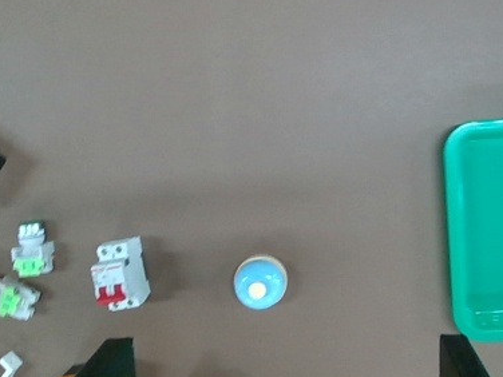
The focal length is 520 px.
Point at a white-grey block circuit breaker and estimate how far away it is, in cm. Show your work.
Position in the image: (121, 282)
Endpoints: (112, 241), (126, 308)
Apparent size = √((126 - 112)² + (308 - 241)²) = 68 px
Physical size ≈ 7.8 cm
Depth = focal length · physical size / apparent size = 520 · 7.8 / 68 = 59.6 cm
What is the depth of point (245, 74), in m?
0.626
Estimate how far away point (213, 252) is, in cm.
64.1
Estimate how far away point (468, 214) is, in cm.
63.3
